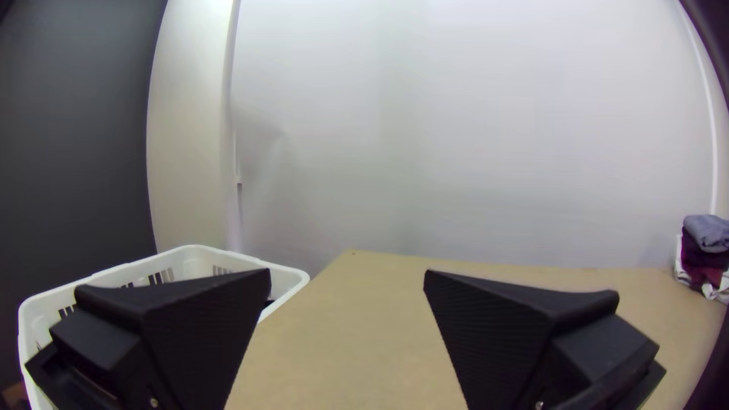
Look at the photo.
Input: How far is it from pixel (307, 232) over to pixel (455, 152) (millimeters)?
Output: 438 mm
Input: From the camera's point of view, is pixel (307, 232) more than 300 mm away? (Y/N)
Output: Y
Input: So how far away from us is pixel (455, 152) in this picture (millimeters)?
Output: 557 mm
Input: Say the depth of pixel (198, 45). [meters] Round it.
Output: 0.72 m
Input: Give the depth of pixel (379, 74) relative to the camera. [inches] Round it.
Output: 22 in
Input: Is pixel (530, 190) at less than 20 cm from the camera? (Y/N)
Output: N
